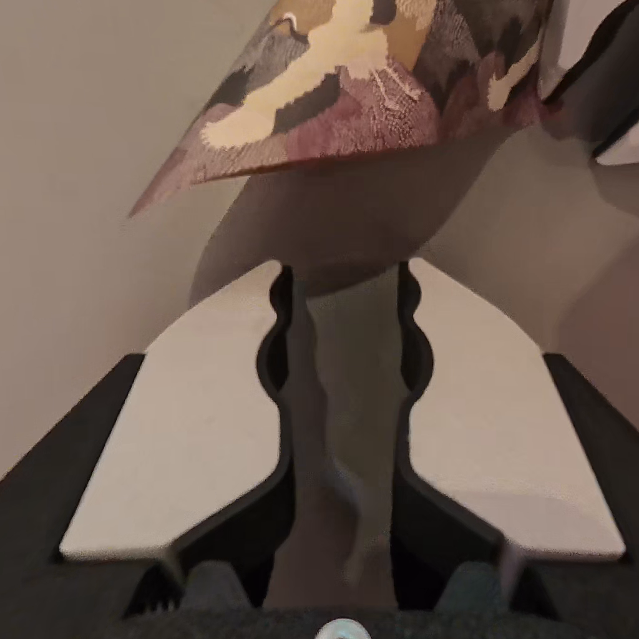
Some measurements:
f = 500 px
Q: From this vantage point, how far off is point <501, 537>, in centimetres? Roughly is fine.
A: Its depth is about 6 centimetres.
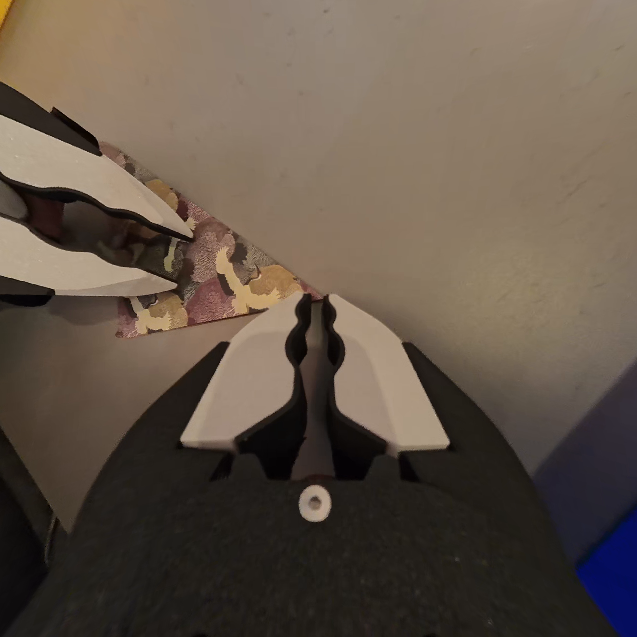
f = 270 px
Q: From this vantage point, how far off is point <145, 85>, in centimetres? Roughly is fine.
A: Its depth is about 20 centimetres.
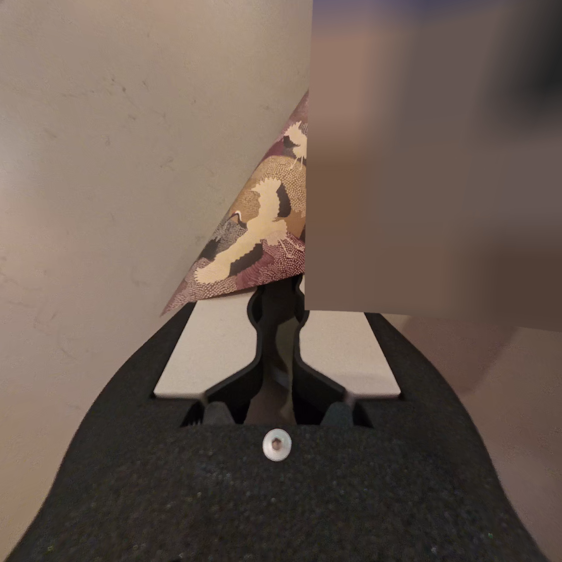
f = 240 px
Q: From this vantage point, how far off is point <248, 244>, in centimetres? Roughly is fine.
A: Its depth is about 10 centimetres.
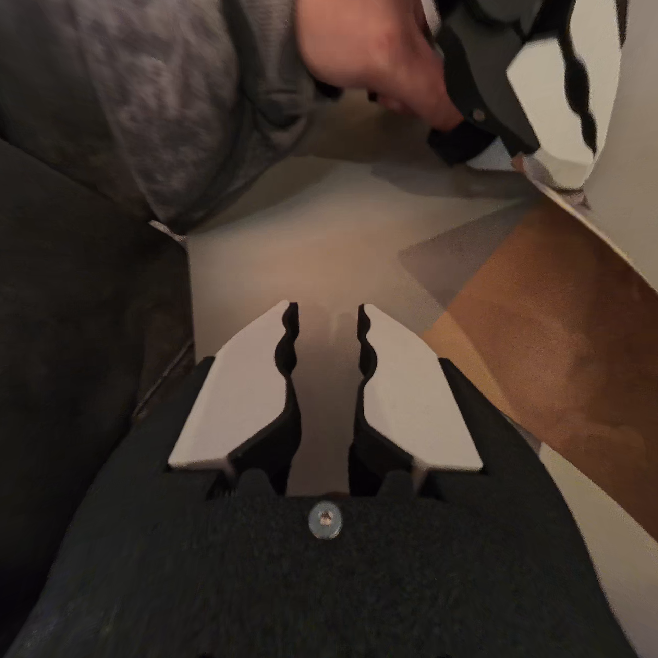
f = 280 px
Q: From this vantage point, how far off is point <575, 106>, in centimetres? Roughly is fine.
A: Its depth is about 14 centimetres.
